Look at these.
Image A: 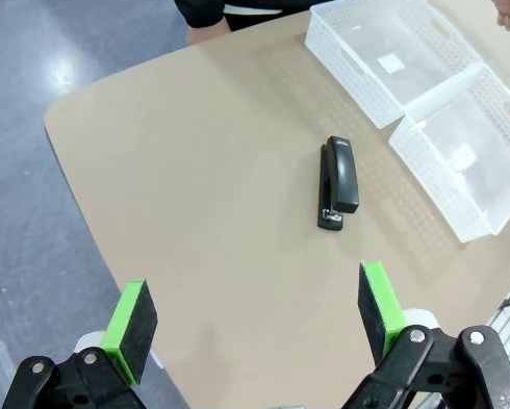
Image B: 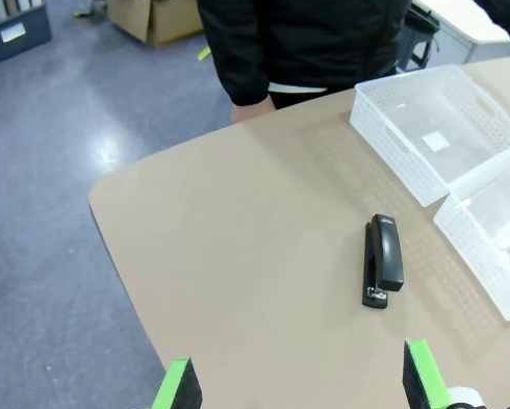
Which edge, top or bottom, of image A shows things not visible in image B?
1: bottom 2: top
1
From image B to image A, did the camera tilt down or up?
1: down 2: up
1
